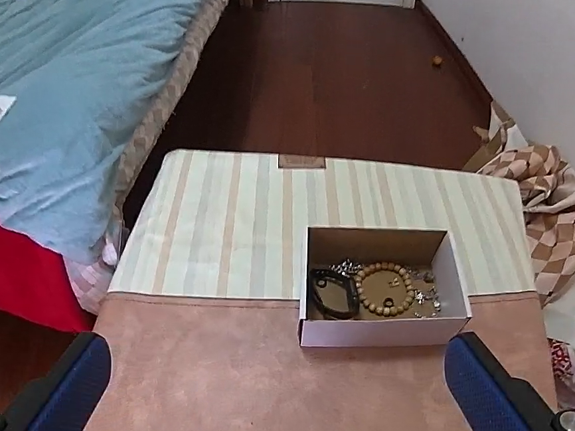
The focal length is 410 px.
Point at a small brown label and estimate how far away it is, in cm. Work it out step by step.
Location: (289, 162)
Opposite edges: (278, 161), (325, 161)
Apparent size = 325 − 278 = 47 px
True size ≈ 7.5 cm
Distance = focal length × true size ÷ apparent size = 410 × 7.5 ÷ 47 = 65.4 cm
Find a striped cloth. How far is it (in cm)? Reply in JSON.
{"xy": [222, 222], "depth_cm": 56.7}
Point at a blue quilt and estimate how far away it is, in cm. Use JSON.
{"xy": [71, 20], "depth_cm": 79.1}
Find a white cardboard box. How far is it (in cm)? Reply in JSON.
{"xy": [325, 246], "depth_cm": 48.9}
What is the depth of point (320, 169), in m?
0.633
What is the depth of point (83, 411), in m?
0.088
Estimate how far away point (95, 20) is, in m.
0.777
